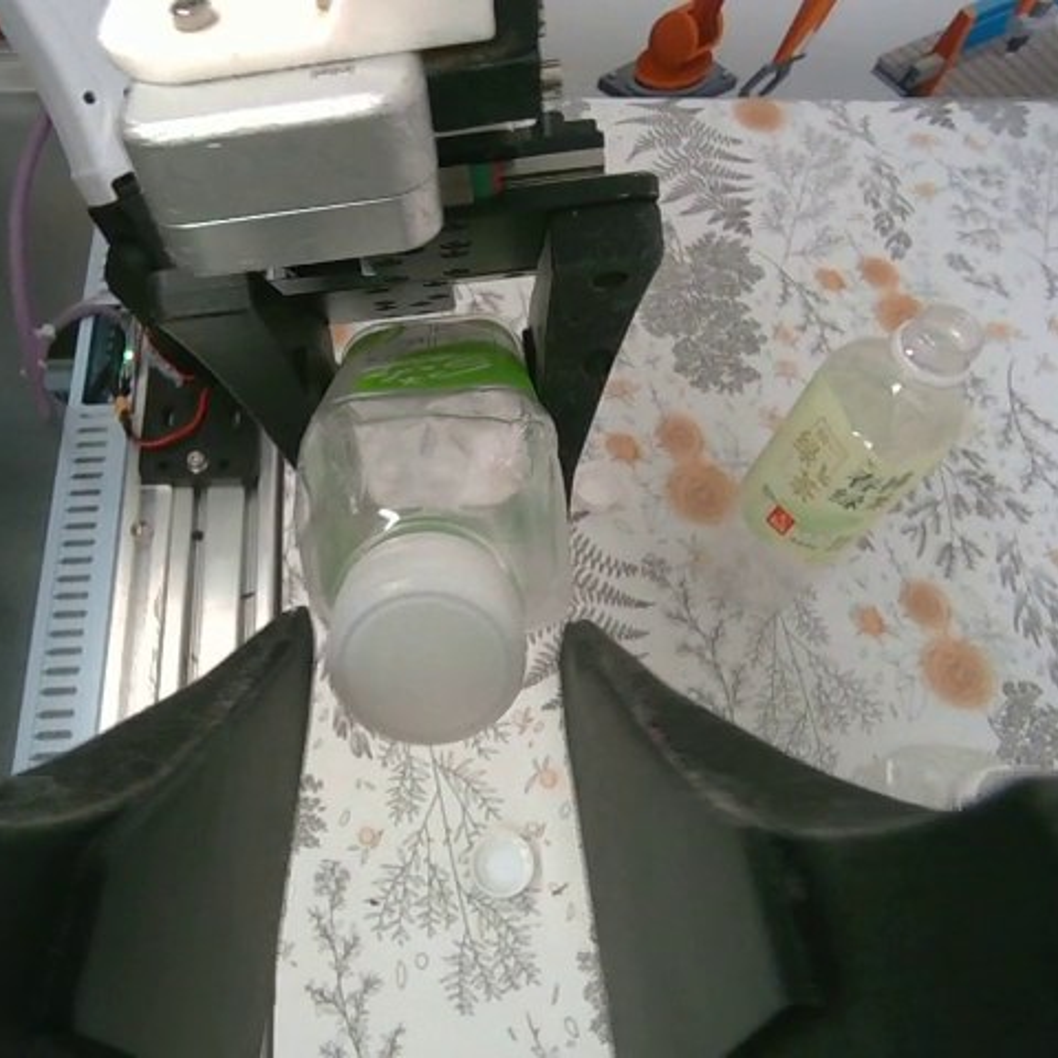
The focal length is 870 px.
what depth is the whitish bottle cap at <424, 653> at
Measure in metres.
0.135m
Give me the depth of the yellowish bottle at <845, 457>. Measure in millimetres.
360mm
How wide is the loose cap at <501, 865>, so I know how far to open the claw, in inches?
1.3in
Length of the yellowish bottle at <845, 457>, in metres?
0.138m
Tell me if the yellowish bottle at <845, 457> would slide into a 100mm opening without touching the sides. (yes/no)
yes
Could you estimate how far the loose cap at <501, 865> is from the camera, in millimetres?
425mm
